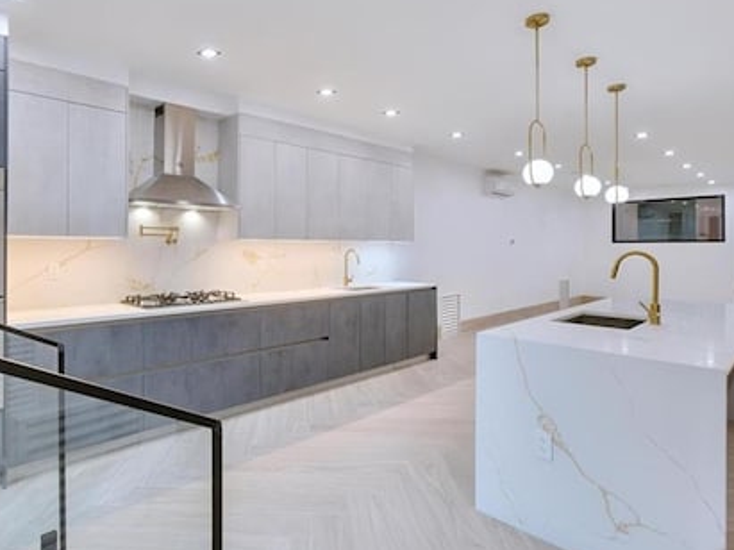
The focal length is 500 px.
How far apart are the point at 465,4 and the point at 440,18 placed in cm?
18

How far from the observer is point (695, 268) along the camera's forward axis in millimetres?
11194

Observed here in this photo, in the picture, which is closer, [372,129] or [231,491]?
[231,491]

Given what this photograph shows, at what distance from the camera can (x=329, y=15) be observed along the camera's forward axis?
2607mm

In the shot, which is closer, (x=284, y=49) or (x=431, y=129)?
(x=284, y=49)

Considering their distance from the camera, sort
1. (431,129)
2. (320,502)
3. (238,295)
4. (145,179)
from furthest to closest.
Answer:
(431,129) → (238,295) → (145,179) → (320,502)

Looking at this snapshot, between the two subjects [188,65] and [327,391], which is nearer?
[188,65]

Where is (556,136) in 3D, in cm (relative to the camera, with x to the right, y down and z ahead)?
(206, -157, 589)

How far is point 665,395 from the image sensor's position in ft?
7.62

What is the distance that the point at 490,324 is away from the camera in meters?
8.60

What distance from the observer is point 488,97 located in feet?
14.2

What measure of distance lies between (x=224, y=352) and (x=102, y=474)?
125cm

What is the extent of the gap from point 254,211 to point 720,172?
317 inches

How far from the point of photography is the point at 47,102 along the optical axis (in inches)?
112

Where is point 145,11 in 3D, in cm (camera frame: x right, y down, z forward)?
(-119, -142, 243)

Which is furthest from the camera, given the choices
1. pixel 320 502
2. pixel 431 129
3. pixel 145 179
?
pixel 431 129

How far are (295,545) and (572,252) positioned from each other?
10.5m

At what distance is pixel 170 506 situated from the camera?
2.58 meters

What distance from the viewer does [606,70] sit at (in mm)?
3725

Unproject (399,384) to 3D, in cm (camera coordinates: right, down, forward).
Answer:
(27, 106, 507)

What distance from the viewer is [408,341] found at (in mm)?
5646

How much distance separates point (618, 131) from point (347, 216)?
3044 mm

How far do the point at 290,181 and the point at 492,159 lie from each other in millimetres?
3894
